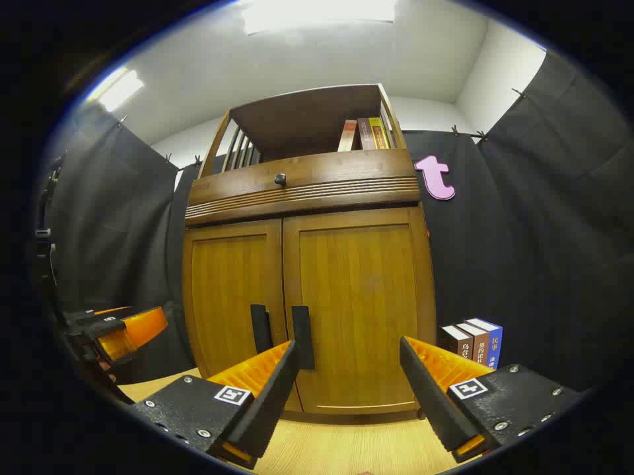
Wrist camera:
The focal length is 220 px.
far object the surface at (217, 330) vs the surface at (436, 214): surface at (436, 214)
far object the surface at (222, 193) vs the surface at (328, 144): surface at (328, 144)
far object the surface at (228, 240) vs the surface at (446, 263): surface at (446, 263)
the surface at (229, 342) z distance from camera (inches): 17
